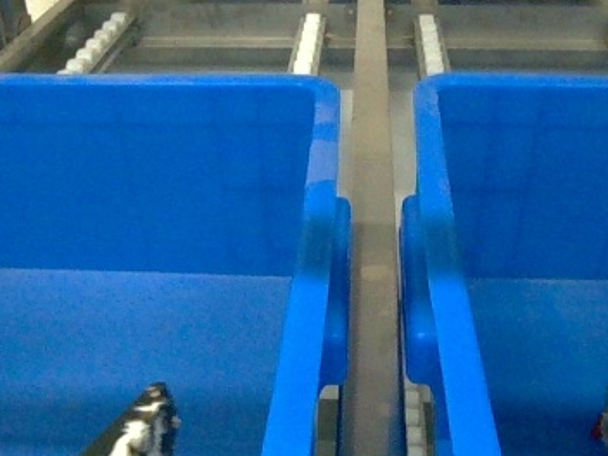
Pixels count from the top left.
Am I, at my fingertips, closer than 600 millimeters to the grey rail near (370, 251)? Yes.
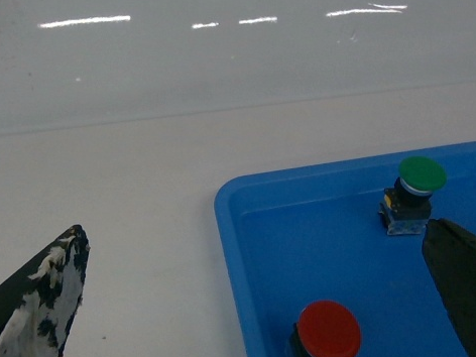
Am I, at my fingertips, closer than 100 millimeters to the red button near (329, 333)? No.
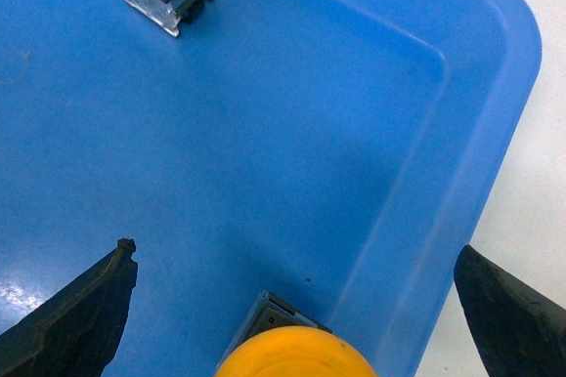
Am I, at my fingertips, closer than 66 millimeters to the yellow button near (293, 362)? Yes.
